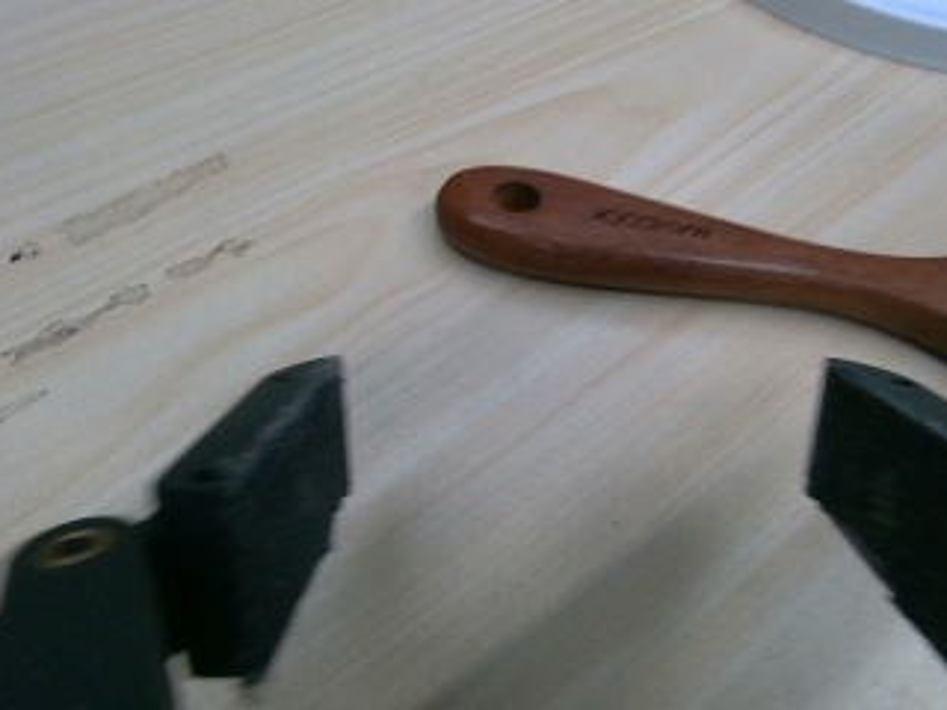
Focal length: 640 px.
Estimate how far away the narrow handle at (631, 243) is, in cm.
13.6
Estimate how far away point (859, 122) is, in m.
0.17
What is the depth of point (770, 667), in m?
0.11
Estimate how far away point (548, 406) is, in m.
0.13
